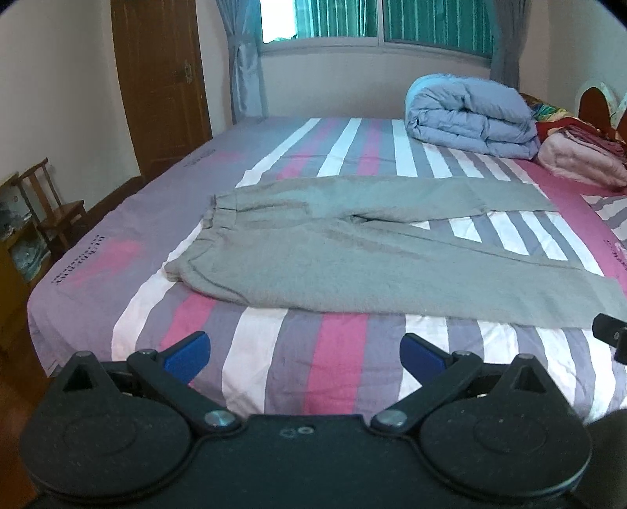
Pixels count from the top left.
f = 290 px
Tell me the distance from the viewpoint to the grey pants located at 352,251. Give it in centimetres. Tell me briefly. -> 45.8 centimeters.
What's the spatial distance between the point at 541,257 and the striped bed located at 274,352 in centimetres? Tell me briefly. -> Straight line: 50.3 centimeters.
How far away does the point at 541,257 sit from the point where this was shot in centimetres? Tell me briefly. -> About 42.0 centimeters.
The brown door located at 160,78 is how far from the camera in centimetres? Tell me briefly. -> Its depth is about 173.4 centimeters.
